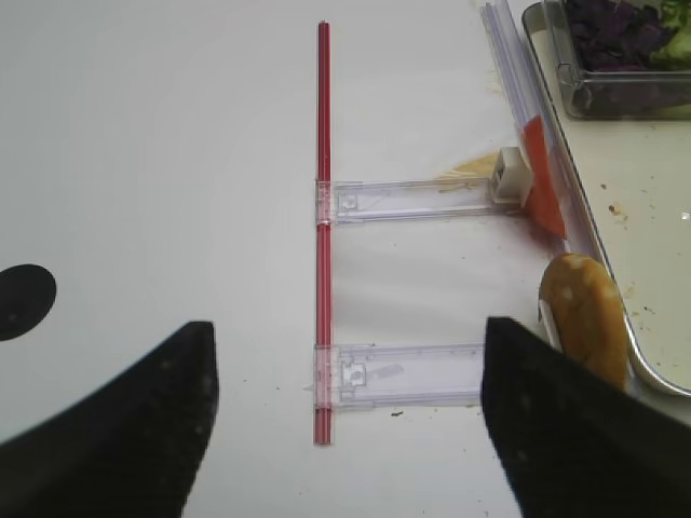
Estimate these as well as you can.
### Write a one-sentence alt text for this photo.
A robot gripper's dark fingers reach over a white surface with a red rod, clear plastic strips and some food items at the right.

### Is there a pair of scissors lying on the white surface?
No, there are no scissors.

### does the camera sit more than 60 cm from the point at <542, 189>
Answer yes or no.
no

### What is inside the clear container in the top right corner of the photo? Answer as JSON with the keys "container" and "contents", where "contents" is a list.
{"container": "clear container", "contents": ["purple leafy pieces", "green leafy pieces"]}

